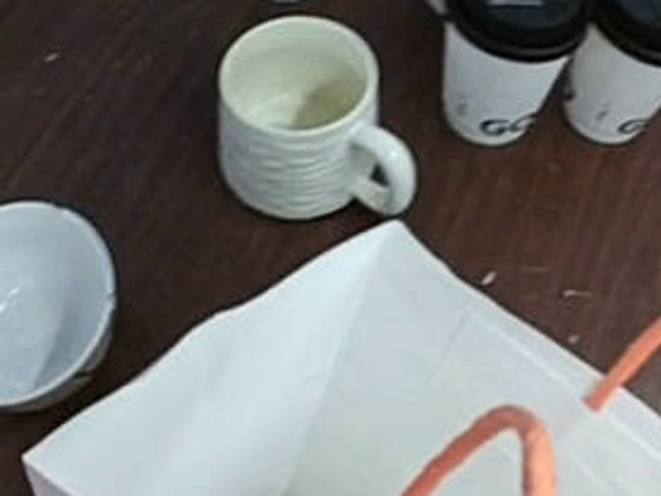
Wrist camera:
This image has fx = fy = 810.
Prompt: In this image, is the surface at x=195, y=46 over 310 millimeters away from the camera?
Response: Yes

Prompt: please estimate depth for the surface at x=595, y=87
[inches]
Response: About 19.5 inches.

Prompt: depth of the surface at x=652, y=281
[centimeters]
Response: The surface at x=652, y=281 sits about 49.3 centimeters away.

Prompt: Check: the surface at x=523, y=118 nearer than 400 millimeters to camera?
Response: No

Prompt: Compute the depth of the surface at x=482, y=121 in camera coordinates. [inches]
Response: Looks like 20.3 inches.

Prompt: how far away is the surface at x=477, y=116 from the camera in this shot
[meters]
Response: About 0.515 meters.

